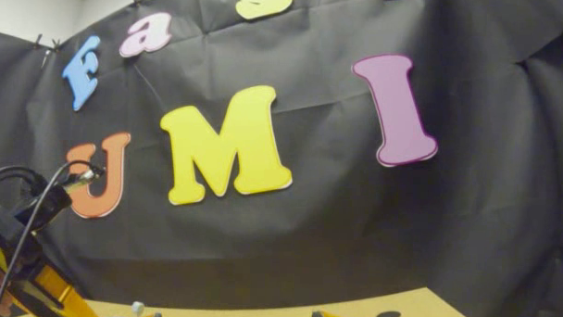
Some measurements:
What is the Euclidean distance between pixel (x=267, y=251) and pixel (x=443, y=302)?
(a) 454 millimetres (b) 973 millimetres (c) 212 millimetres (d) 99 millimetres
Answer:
(a)
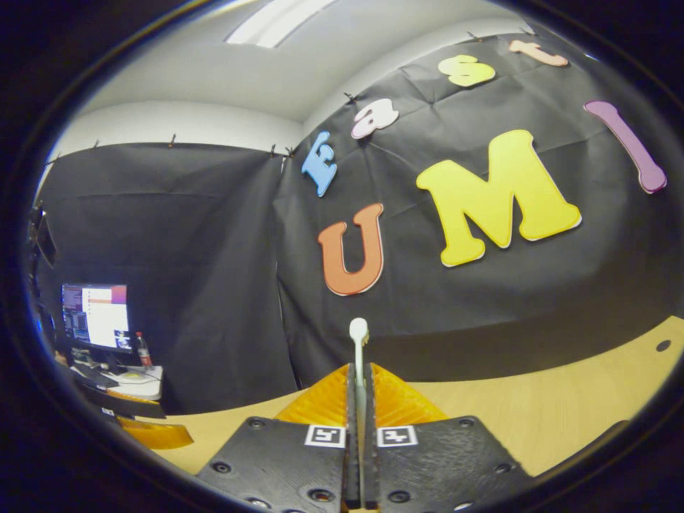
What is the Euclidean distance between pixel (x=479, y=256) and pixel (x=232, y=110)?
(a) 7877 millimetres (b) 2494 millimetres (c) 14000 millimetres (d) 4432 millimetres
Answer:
(b)
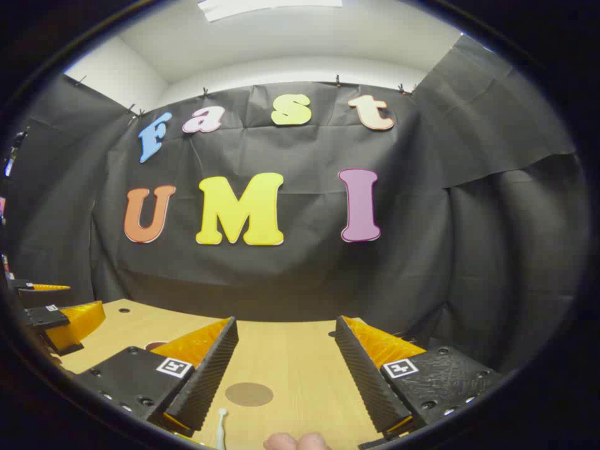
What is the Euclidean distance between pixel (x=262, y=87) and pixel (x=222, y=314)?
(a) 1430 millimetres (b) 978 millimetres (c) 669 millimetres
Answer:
(a)
